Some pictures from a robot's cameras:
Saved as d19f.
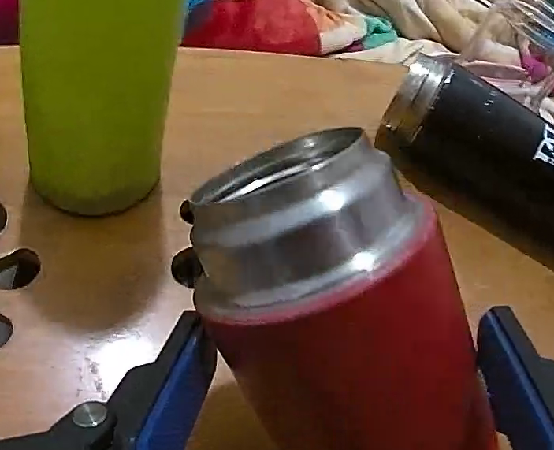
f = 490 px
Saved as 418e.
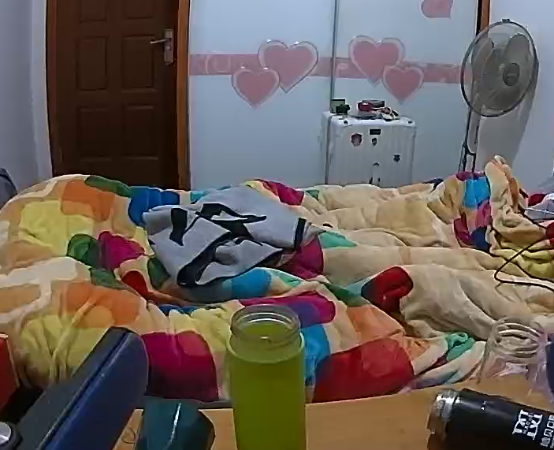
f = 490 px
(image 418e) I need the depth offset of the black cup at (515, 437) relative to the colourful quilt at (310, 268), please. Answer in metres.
-0.587 meters
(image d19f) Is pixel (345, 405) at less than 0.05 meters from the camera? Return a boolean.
false
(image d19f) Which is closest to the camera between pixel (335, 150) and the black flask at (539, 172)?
pixel (335, 150)
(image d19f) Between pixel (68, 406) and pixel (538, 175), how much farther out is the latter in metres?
0.090 meters
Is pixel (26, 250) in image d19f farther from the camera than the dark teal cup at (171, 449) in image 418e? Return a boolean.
false
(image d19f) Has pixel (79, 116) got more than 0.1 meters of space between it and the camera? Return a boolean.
true
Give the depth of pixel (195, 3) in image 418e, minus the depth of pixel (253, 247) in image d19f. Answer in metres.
2.006 meters
